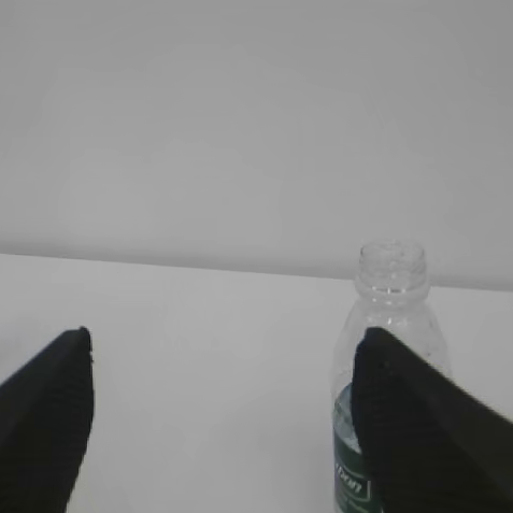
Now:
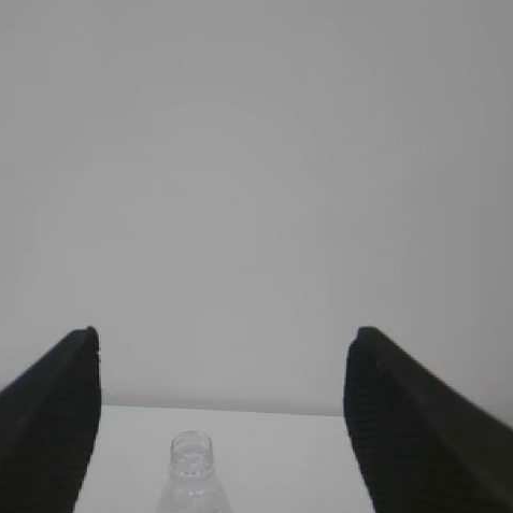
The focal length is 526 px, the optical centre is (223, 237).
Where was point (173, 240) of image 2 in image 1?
[344, 61]
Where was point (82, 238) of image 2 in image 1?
[231, 71]
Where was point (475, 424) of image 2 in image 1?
on the gripper
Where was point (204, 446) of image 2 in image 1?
[409, 257]
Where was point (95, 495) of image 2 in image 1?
[254, 360]
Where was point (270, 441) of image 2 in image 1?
[474, 320]
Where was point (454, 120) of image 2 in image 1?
out of view
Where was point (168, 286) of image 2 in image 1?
[336, 127]
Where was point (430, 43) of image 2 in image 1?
out of view
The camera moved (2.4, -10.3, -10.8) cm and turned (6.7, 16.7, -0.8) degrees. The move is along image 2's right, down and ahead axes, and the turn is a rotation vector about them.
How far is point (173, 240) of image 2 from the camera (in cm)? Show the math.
Same point in image 1: (344, 61)
Lens distortion: small
Without the rotation = (344, 61) rotated by (-6.7, -16.7, 0.8) degrees = (189, 131)
Disparity in y = 131 − 240 = -109 px
Pixels from centre = 131 − 237 = -106 px
Depth = (focal length × move down − pixels from centre × move ahead) ÷ disparity = (526 × (-10.3) − (-106) × (-10.8)) ÷ (-109) = (-5417.8 − 1144.8) ÷ (-109) = -6562.6 ÷ (-109) = 60.2 cm
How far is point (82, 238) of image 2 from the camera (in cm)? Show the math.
Same point in image 1: (231, 71)
Lens distortion: small
Without the rotation = (231, 71) rotated by (-6.7, -16.7, 0.8) degrees = (78, 131)
Disparity in y = 131 − 238 = -107 px
Pixels from centre = 131 − 237 = -106 px
Depth = (focal length × move down − pixels from centre × move ahead) ÷ disparity = (526 × (-10.3) − (-106) × (-10.8)) ÷ (-107) = (-5417.8 − 1144.8) ÷ (-107) = -6562.6 ÷ (-107) = 61.3 cm
